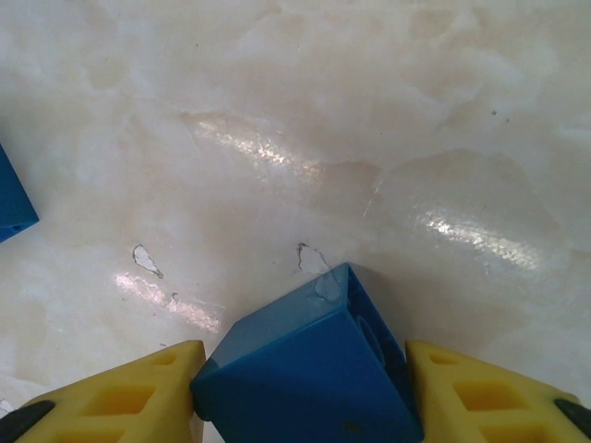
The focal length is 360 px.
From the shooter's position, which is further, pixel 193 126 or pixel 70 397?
pixel 193 126

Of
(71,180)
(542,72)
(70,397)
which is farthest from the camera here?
(71,180)

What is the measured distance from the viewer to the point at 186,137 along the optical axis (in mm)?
103

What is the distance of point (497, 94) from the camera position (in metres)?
0.088

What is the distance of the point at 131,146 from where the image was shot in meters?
0.106

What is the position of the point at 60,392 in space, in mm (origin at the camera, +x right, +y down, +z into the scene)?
(-44, 31, 67)

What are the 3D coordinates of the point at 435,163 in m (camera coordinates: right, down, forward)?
(0.036, -0.016, 0.092)

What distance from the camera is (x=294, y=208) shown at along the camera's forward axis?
0.329ft

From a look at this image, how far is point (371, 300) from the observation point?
10.0cm

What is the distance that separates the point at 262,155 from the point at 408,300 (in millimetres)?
56

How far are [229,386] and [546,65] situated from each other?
0.336ft

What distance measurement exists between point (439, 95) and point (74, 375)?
0.141 meters

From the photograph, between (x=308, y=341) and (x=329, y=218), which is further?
(x=329, y=218)

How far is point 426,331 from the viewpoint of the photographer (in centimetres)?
9.8

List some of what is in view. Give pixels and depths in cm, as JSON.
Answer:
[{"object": "marbled table", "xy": [278, 138], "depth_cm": 9.8}, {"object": "blue lego", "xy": [314, 378], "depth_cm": 7.3}]

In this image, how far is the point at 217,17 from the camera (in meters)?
0.097

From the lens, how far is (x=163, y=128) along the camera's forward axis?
0.341ft
